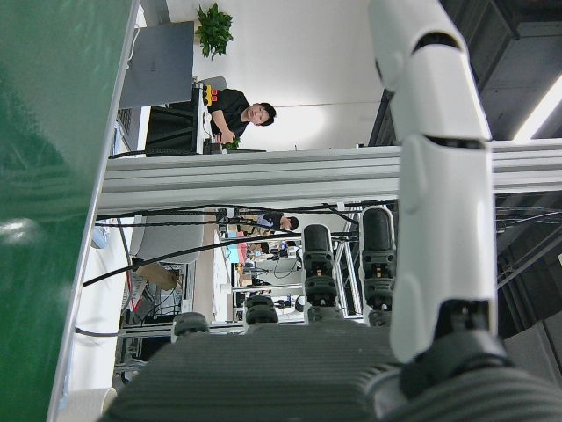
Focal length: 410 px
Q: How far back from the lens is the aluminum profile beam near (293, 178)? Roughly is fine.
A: 18 inches
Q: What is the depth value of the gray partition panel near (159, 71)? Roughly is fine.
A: 45 inches
